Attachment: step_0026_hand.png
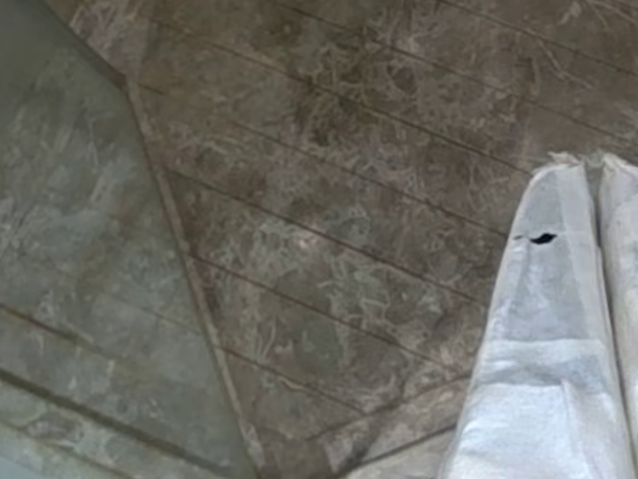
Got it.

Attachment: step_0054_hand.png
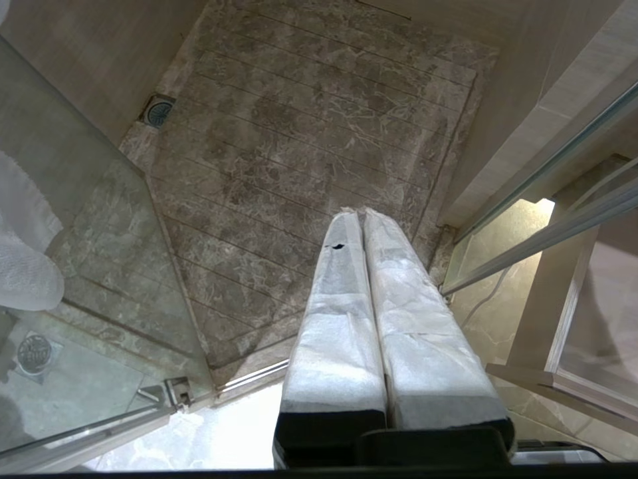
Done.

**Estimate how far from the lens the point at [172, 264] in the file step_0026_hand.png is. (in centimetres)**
100.1

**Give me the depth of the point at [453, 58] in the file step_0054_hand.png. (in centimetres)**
117.1

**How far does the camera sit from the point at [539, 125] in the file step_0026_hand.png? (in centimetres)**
104.5

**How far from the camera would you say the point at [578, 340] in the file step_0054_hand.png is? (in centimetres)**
75.7

